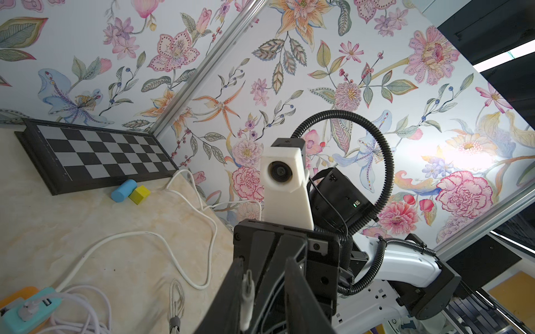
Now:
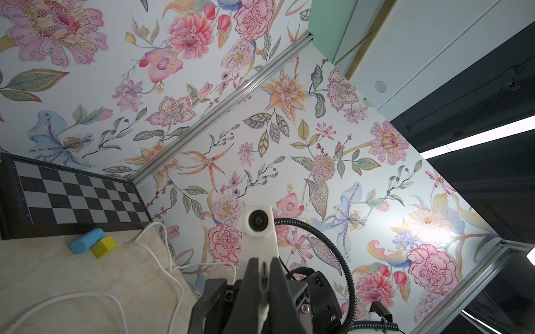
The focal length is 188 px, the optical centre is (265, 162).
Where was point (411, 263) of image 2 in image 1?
[441, 190]
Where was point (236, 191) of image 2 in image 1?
[253, 134]
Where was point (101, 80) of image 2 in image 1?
[85, 23]
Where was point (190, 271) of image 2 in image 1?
[221, 209]
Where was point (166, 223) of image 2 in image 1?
[192, 170]
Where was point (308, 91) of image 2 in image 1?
[328, 0]
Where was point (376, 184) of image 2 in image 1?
[409, 111]
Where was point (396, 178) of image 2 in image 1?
[436, 100]
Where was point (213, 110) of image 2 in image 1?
[217, 45]
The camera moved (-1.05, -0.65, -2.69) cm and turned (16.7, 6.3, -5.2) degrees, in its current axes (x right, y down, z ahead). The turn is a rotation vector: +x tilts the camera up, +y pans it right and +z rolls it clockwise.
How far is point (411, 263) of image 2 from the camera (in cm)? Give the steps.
In image 1: (441, 190)
Lens distortion: small, but non-square pixels can throw off triangulation
Estimated depth: about 67.1 cm
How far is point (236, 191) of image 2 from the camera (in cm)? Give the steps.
In image 1: (253, 134)
Lens distortion: small
With the camera's turn undone = (253, 134) rotated by (-16.7, -6.3, 5.2) degrees = (232, 187)
Parallax in x = 232 - 236 = -4 px, too small to triangulate
Estimated depth: about 75.4 cm
